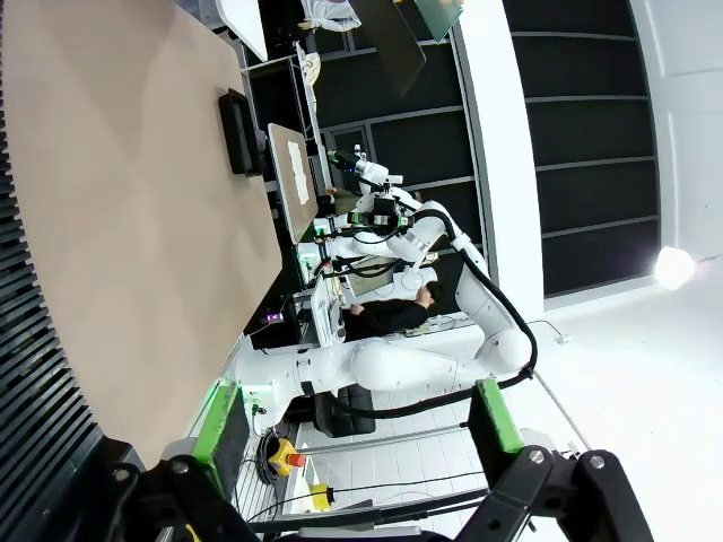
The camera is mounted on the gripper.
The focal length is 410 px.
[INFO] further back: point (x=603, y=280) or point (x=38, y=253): point (x=603, y=280)
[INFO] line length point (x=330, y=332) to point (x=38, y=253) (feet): 7
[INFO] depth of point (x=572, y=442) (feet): 9
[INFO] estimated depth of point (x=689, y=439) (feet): 8
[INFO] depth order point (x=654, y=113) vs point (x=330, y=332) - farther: point (x=654, y=113)
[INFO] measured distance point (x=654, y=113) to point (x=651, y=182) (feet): 3
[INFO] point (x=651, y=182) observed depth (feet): 15
